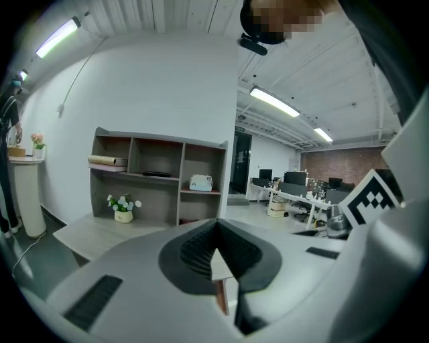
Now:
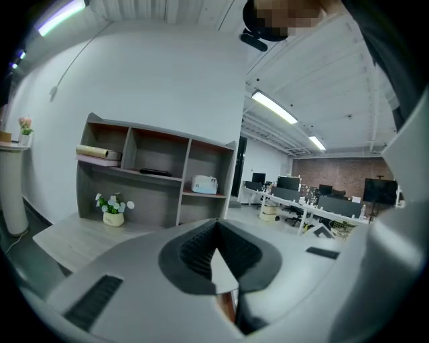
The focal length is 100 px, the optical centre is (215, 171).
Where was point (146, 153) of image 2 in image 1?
[148, 157]
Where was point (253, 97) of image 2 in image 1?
[251, 94]
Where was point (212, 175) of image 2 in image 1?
[208, 174]
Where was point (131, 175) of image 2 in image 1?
[136, 177]
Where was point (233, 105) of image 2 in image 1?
[226, 106]
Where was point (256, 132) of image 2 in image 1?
[260, 128]
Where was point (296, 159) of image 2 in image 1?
[304, 152]
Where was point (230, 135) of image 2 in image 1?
[225, 135]
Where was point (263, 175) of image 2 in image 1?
[270, 171]
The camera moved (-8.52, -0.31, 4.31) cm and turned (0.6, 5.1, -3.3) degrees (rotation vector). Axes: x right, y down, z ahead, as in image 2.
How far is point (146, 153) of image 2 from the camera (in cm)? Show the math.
Match in image 1: (148, 157)
Lens distortion: too large to triangulate
Depth ≈ 49.8 cm
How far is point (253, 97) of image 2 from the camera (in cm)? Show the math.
Match in image 1: (251, 94)
Lens distortion: too large to triangulate
Depth ≈ 137.8 cm
